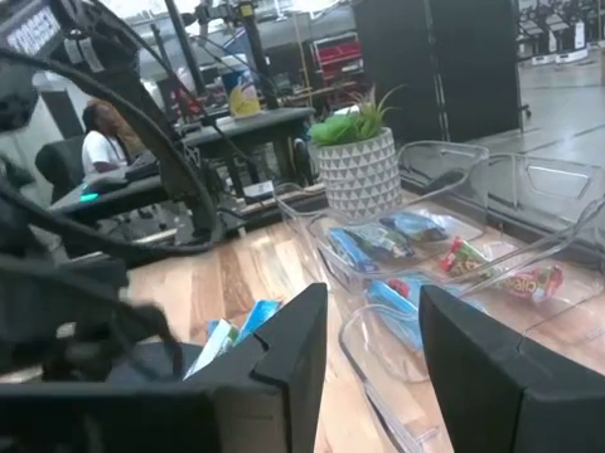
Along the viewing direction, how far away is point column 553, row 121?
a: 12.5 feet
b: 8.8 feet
a: 12.5 feet
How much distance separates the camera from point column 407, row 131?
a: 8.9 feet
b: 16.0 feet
b: 16.0 feet
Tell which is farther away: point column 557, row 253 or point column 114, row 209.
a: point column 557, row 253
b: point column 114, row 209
b: point column 114, row 209
